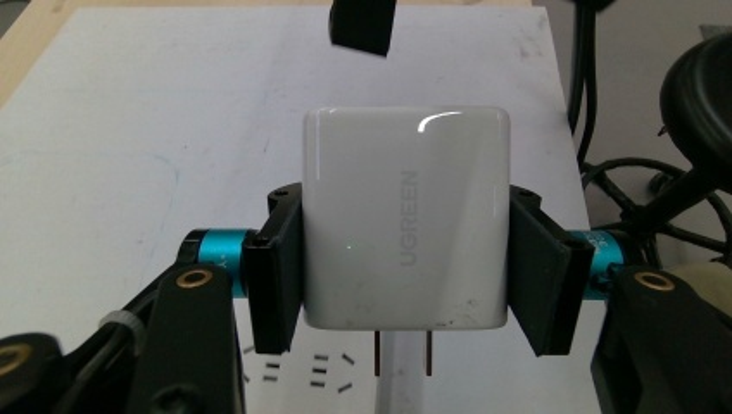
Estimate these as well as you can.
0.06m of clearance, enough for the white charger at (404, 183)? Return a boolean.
True
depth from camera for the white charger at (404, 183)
7.4cm
